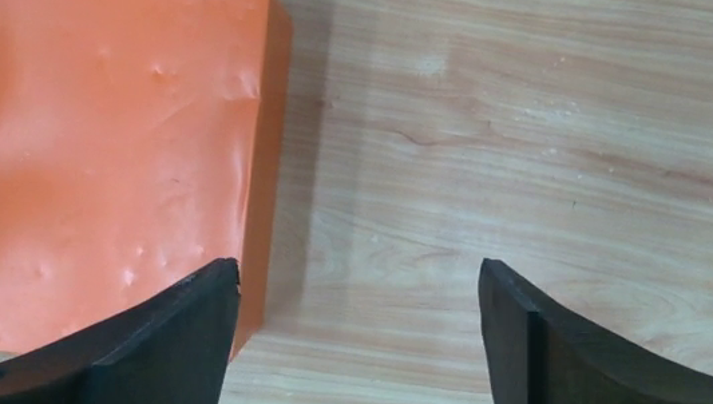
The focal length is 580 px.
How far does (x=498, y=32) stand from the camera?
0.34 meters

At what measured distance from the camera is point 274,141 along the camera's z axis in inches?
12.81

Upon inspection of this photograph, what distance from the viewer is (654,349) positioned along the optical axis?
33.8cm

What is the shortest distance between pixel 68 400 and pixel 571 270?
1.031ft

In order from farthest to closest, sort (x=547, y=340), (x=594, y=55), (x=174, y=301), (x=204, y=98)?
(x=594, y=55)
(x=204, y=98)
(x=174, y=301)
(x=547, y=340)

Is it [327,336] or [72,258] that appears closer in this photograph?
[72,258]

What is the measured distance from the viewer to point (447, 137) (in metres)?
0.34

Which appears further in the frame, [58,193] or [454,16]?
[454,16]

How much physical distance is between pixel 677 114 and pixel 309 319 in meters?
0.25

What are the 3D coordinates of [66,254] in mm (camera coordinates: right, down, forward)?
(-139, 25, 281)

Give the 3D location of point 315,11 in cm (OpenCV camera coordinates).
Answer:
(-2.4, -11.2, 34.0)

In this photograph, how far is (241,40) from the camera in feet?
0.90

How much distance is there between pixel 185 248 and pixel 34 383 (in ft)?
0.69

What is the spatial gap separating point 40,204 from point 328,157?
15.1 cm

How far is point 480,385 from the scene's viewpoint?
34.4 centimetres

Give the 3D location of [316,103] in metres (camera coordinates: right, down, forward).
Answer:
(-0.023, -0.058, 0.342)

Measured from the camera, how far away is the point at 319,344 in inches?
13.68

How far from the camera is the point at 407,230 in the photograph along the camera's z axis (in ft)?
1.12

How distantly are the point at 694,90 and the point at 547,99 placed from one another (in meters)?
0.09

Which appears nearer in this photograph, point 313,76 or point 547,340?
point 547,340

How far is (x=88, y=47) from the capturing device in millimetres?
278

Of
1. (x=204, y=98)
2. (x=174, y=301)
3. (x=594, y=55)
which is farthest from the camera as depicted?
(x=594, y=55)

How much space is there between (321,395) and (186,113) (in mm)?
184
